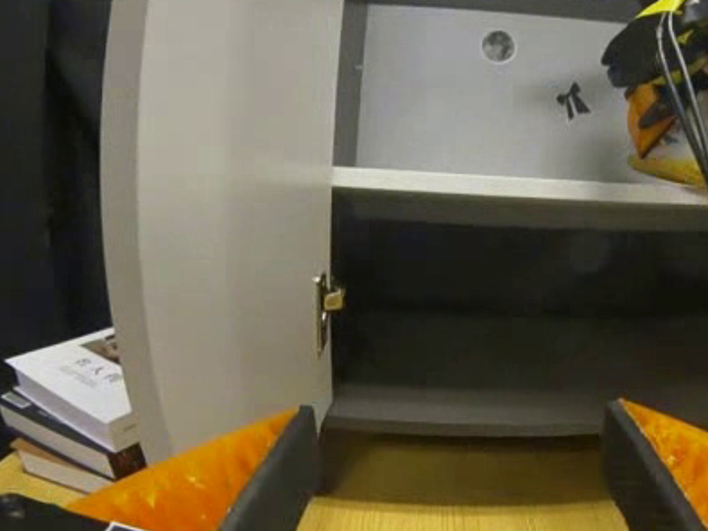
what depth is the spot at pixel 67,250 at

87.4 centimeters

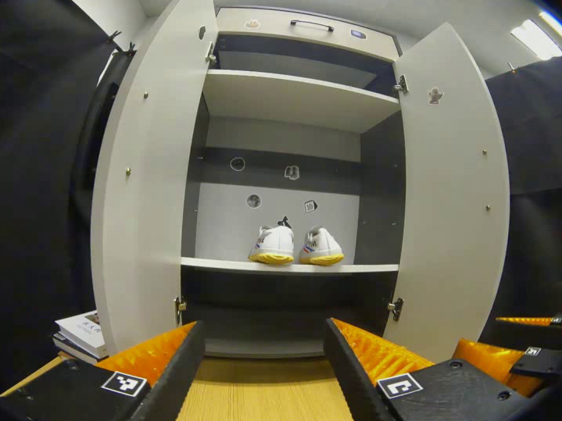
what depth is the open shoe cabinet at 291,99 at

55.6 centimeters

